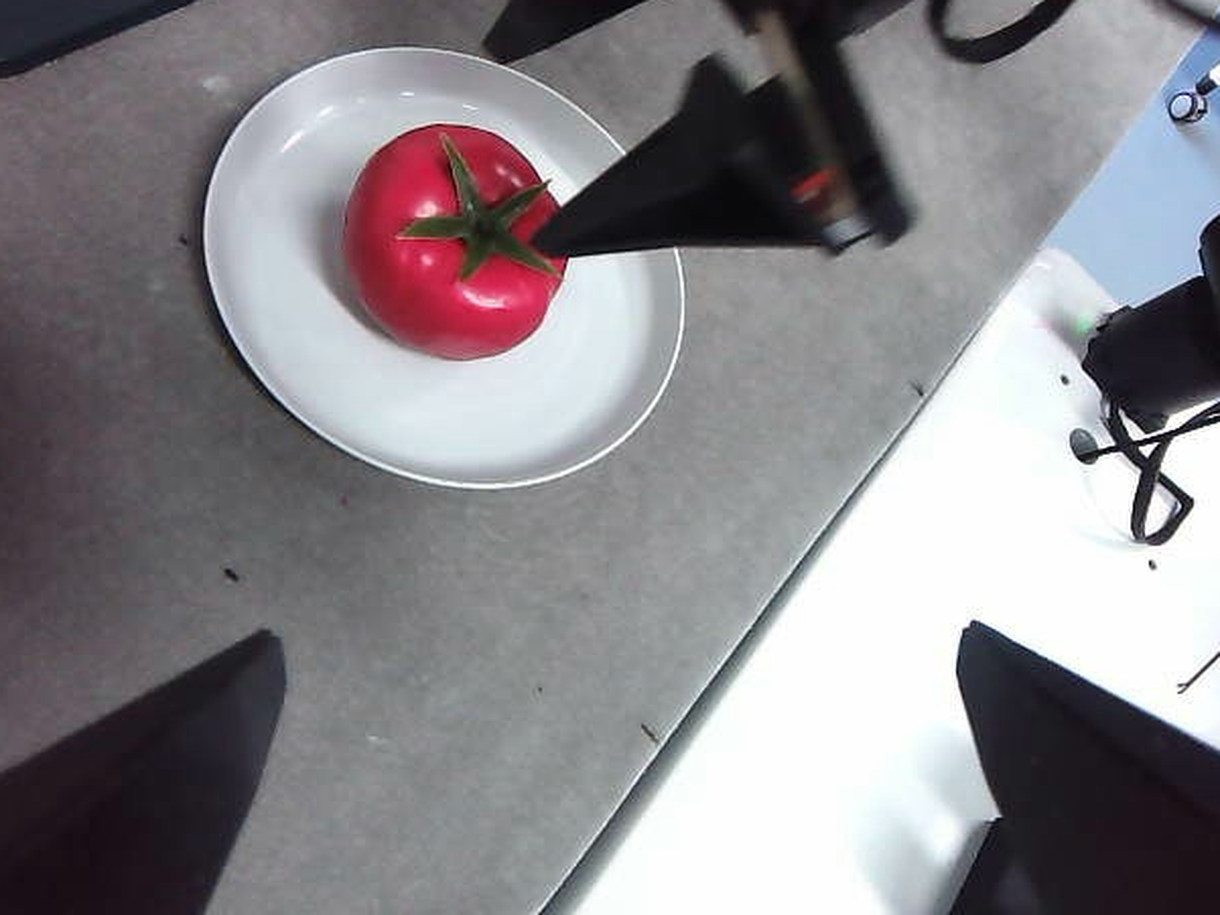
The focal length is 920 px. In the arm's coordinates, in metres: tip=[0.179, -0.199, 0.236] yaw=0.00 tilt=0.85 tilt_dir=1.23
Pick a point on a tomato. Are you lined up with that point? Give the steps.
Tomato: pixel (449, 203)
Where the gripper would land if it went straight down: (400, 770)
Error right in the image ≈ -0.011 m, ignoring height (the point only appears right of the landing spot because of the viewpoint)
Error up in the image ≈ 0.175 m
Image right, in the arm's axes = (cos(yaw), sin(yaw)) = (cos(0.00), sin(0.00)) = (1.000, 0.000)
Image up, in the arm's axes = (-sin(yaw), cos(yaw)) = (0.000, 1.000)
Move = error right · image right + error up · image up = -0.011 · (1.000, 0.000) + 0.175 · (0.000, 1.000) = (-0.011, 0.175) m
New position = tip + move = (0.179, -0.199) + (-0.011, 0.175) = (0.168, -0.024) m
Distance to move = √((-0.011)² + 0.175²) = 0.175 m
Lined up (within 0.02 m)? 0.175 ≥ 0.02, so no
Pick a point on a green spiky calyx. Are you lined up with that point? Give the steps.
Green spiky calyx: pixel (484, 226)
Where the gripper would land if it went straight down: (400, 770)
Error right in the image ≈ 0.002 m
Error up in the image ≈ 0.170 m
Image right, in the arm's axes = (cos(yaw), sin(yaw)) = (cos(0.00), sin(0.00)) = (1.000, 0.000)
Image up, in the arm's axes = (-sin(yaw), cos(yaw)) = (0.000, 1.000)
Move = error right · image right + error up · image up = 0.002 · (1.000, 0.000) + 0.170 · (0.000, 1.000) = (0.002, 0.170) m
New position = tip + move = (0.179, -0.199) + (0.002, 0.170) = (0.181, -0.029) m
Distance to move = √(0.002² + 0.170²) = 0.170 m
Lined up (within 0.02 m)? 0.170 ≥ 0.02, so no
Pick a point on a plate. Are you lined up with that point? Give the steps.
Plate: pixel (524, 416)
Where the gripper would land if it went straight down: (400, 770)
Error right in the image ≈ 0.034 m
Error up in the image ≈ 0.131 m
Image right, in the arm's axes = (cos(yaw), sin(yaw)) = (cos(0.00), sin(0.00)) = (1.000, 0.000)
Image up, in the arm's axes = (-sin(yaw), cos(yaw)) = (0.000, 1.000)
Move = error right · image right + error up · image up = 0.034 · (1.000, 0.000) + 0.131 · (0.000, 1.000) = (0.034, 0.131) m
New position = tip + move = (0.179, -0.199) + (0.034, 0.131) = (0.213, -0.068) m
Distance to move = √(0.034² + 0.131²) = 0.135 m
Lined up (within 0.02 m)? 0.135 ≥ 0.02, so no
